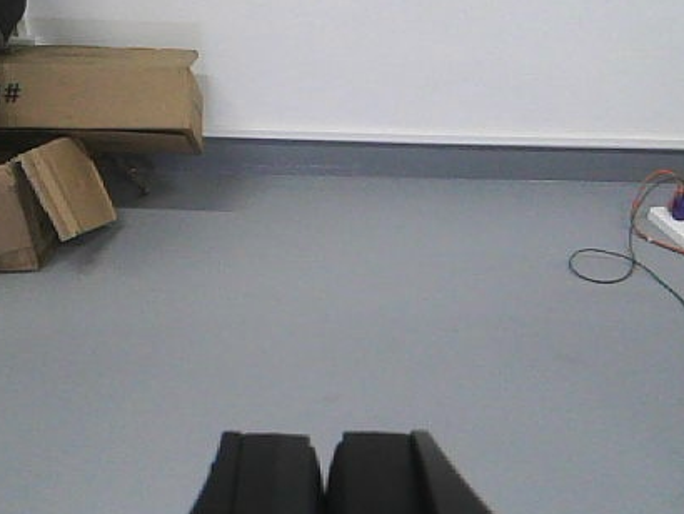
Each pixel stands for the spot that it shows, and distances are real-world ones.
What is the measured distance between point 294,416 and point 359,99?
1059mm

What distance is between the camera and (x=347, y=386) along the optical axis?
1.569m

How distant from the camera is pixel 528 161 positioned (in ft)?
7.681

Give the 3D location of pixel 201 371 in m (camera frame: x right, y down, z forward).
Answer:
(-0.273, 0.222, 1.592)

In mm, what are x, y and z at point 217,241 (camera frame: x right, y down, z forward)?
(-306, -39, 2031)

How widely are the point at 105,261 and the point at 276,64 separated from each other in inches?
27.48

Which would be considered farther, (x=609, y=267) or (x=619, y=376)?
(x=609, y=267)

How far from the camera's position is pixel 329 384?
5.158 feet

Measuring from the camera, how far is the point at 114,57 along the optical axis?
6.673 feet

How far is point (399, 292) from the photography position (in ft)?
6.079

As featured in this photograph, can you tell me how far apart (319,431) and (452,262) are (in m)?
0.675

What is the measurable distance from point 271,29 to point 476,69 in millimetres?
548

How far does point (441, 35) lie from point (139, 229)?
3.010 ft

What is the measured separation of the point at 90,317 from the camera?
1733 millimetres

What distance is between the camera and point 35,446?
1404mm

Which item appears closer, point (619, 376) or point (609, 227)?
point (619, 376)

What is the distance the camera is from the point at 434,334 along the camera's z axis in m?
1.722

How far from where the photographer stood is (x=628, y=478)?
4.577ft

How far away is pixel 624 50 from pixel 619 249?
0.532 metres

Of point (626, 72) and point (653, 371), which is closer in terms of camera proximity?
point (653, 371)

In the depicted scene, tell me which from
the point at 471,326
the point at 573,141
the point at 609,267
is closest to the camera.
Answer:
the point at 471,326

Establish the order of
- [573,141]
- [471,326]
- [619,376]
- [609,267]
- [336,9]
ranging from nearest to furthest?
1. [619,376]
2. [471,326]
3. [609,267]
4. [336,9]
5. [573,141]

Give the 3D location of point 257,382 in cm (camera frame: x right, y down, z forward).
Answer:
(-16.1, 24.1, 156.9)
